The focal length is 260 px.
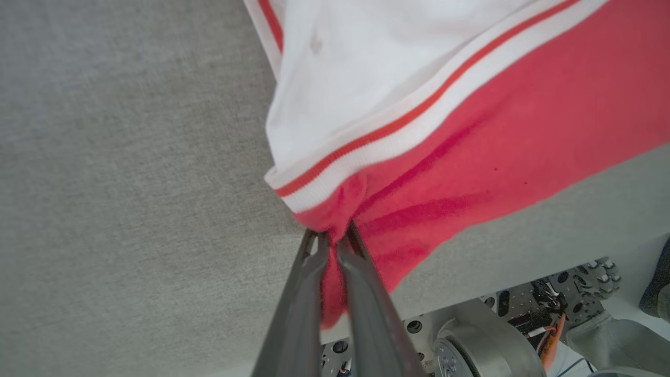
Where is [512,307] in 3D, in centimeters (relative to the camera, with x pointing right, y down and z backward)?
(32.9, 23.9, -46.8)

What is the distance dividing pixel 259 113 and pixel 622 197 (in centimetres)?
23.7

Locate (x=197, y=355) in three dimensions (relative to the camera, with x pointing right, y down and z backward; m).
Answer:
(-0.089, 0.115, -0.162)

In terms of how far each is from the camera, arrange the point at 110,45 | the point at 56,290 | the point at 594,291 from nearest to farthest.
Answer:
the point at 110,45 < the point at 56,290 < the point at 594,291

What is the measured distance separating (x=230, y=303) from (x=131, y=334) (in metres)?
0.066

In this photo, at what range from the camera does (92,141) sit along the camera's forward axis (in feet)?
0.392

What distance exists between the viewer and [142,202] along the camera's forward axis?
5.11 inches

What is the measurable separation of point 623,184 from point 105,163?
30.2 cm

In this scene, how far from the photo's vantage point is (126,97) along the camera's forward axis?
0.116 meters

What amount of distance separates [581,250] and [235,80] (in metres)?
0.249

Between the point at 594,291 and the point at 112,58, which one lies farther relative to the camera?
the point at 594,291

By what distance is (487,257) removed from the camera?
0.559 ft

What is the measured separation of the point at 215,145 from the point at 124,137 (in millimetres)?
43

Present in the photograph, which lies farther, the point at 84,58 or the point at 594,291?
the point at 594,291

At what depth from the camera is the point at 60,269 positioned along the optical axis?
13.9 centimetres

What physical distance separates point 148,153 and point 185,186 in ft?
0.074

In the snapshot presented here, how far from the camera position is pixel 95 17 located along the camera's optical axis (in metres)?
0.108

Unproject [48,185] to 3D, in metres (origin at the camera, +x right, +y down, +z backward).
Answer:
(-0.146, 0.004, -0.124)

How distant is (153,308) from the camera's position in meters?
0.151

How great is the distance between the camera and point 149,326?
154 mm

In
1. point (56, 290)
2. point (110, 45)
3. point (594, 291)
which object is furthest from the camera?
point (594, 291)

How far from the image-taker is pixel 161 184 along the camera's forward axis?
0.128m
